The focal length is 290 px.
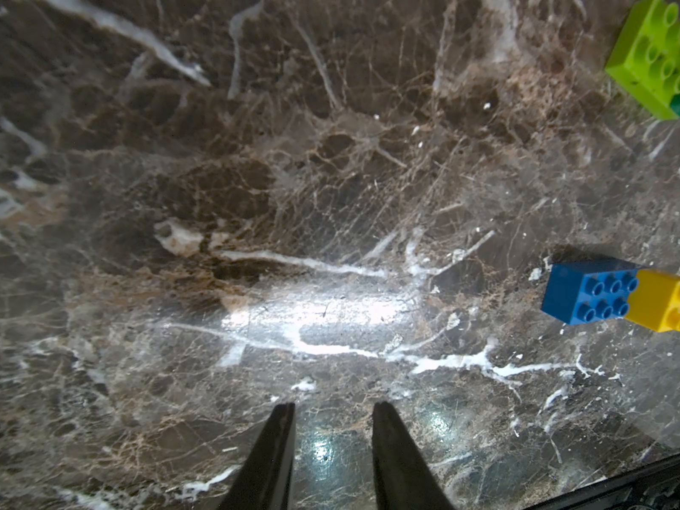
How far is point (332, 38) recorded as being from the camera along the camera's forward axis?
111 millimetres

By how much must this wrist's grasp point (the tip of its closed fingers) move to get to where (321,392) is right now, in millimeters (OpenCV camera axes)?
(-8, 20, 61)

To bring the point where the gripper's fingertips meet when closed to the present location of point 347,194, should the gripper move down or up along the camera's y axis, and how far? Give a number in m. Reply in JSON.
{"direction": "up", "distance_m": 0.076}

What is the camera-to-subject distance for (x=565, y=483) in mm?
286

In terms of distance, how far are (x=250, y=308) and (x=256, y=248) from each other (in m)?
0.03

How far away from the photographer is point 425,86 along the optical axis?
12.8 cm

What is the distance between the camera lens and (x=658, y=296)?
178 mm

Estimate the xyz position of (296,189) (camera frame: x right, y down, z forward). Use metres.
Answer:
(-0.019, -0.026, 0.122)

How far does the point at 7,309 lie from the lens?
3.92 inches

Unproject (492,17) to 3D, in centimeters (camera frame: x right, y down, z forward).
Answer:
(6.8, -9.9, 12.9)

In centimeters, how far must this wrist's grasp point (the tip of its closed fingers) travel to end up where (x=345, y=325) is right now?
5.6

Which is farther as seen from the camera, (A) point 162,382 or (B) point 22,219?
(A) point 162,382

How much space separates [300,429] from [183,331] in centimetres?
8.4

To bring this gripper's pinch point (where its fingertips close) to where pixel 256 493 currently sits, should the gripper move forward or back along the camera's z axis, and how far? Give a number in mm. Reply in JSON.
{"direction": "back", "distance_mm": 35}

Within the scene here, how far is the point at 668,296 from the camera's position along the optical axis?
6.85 inches

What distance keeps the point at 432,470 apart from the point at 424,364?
92 millimetres

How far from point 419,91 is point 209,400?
166 mm

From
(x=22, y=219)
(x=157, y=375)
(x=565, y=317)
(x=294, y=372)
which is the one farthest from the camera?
(x=565, y=317)

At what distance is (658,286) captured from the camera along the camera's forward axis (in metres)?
0.18

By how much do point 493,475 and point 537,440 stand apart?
0.05 m

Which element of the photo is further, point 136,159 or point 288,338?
point 288,338

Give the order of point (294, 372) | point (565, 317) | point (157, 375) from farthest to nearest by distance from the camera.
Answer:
point (565, 317) > point (294, 372) > point (157, 375)

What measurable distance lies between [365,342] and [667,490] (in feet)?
1.54

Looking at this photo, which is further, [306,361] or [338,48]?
[306,361]

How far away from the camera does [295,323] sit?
139 millimetres

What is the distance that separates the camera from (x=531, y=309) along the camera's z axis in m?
0.19

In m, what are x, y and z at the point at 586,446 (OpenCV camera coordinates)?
(0.234, 0.171, 0.277)
